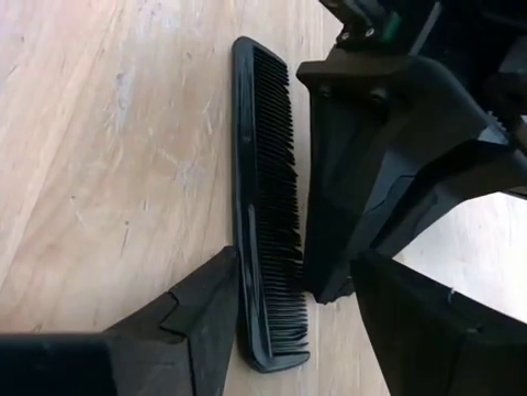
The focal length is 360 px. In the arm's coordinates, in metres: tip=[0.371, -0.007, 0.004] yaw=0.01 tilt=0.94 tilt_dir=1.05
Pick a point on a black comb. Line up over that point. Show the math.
Black comb: pixel (261, 198)
Where the gripper would land: (280, 266)
Offset right in the picture ≈ -0.009 m
Offset up in the picture ≈ 0.021 m
Picture right, in the arm's axes = (cos(yaw), sin(yaw)) = (cos(0.01), sin(0.01)) = (1.000, 0.010)
Picture up, in the arm's axes = (-sin(yaw), cos(yaw)) = (-0.010, 1.000)
Move = offset right * picture right + offset up * picture up = -0.009 * (1.000, 0.010) + 0.021 * (-0.010, 1.000) = (-0.009, 0.021) m
Target = tip + move = (0.371, -0.007) + (-0.009, 0.021) = (0.362, 0.014) m
Length of the move = sqrt((-0.009)^2 + 0.021^2) = 0.023 m
Lined up before moving (within 0.02 m)? 0.023 >= 0.02, so no
